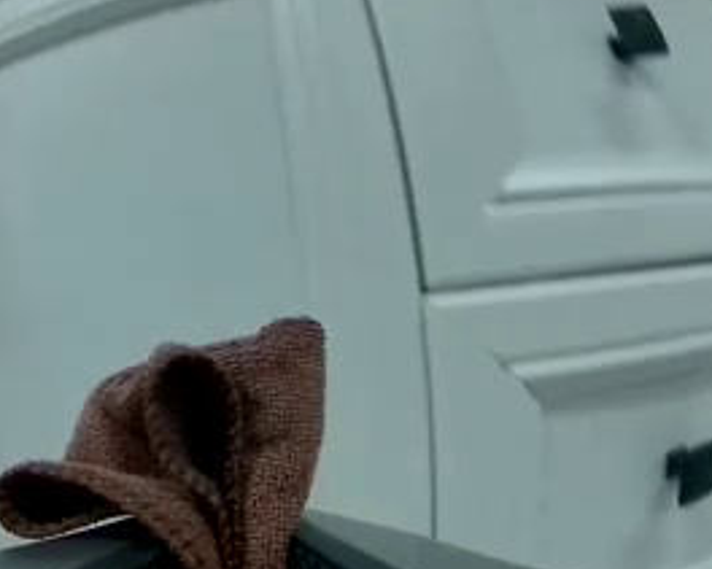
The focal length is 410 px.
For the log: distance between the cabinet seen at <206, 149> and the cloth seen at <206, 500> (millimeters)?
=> approximately 159 mm
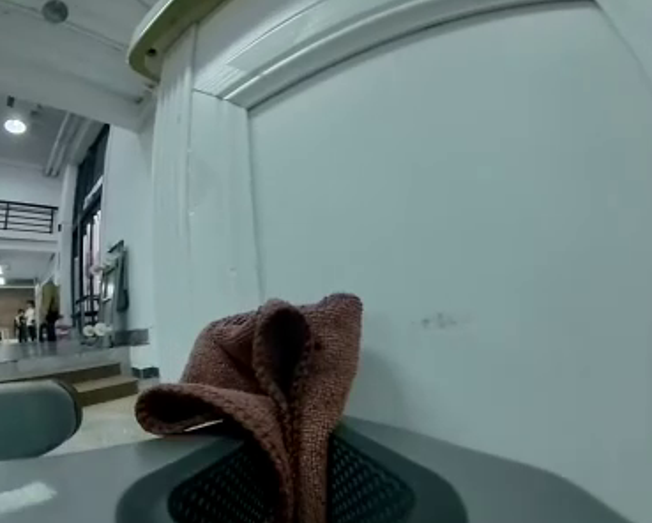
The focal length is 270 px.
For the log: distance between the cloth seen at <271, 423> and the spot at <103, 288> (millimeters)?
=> approximately 3624 mm
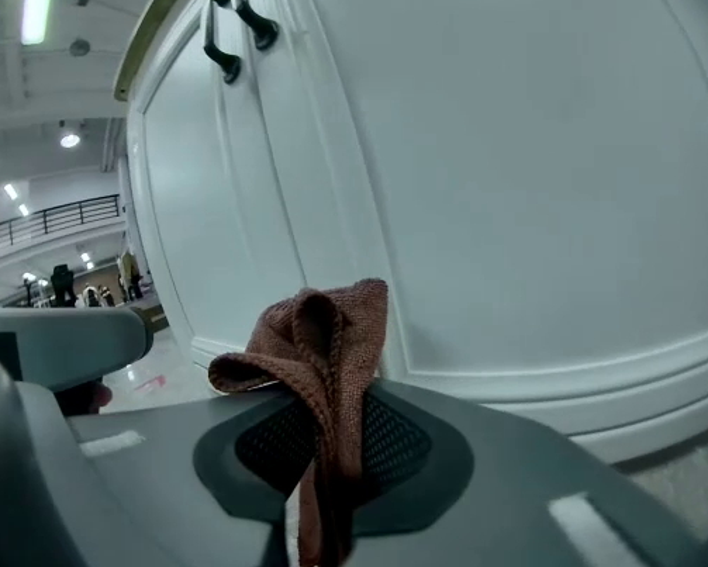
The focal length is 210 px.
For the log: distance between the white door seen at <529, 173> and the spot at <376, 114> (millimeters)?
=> approximately 65 mm
